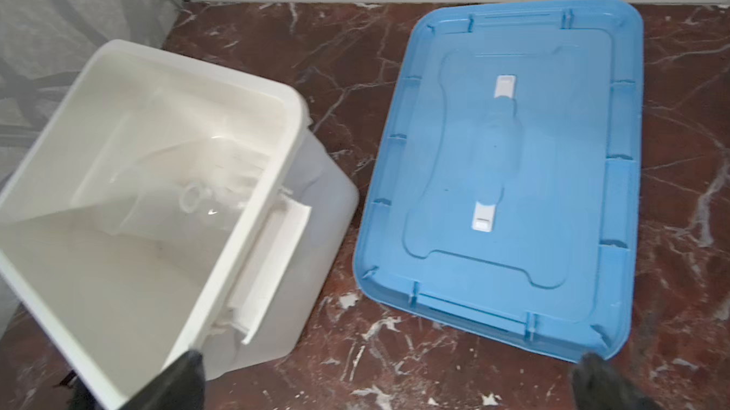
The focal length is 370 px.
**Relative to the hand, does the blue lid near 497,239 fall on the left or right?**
right

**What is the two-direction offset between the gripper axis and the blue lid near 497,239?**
Right by 11.1 cm, down by 13.4 cm.

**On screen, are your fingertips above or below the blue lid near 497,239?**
Below.

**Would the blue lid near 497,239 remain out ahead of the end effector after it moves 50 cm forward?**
No.

